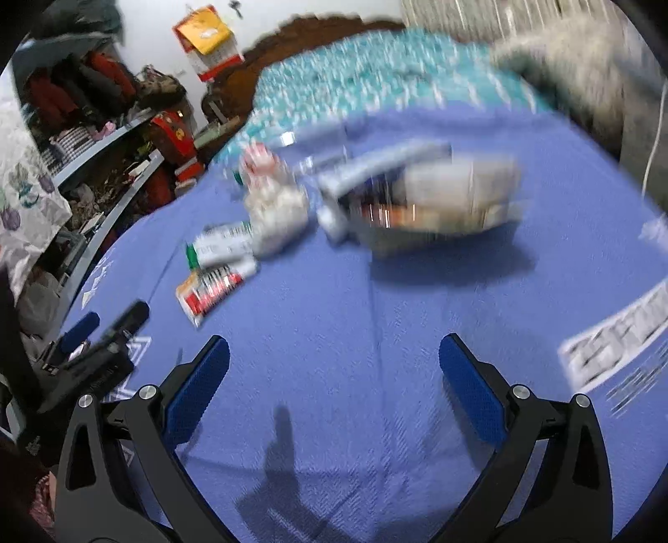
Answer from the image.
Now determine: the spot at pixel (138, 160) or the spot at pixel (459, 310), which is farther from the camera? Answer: The spot at pixel (138, 160).
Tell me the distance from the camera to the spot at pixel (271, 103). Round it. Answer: 88 cm.
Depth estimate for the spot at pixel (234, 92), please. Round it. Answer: 156 cm.
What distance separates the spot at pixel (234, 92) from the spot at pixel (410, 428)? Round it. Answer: 221 cm.
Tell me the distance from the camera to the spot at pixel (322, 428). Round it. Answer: 13 cm.
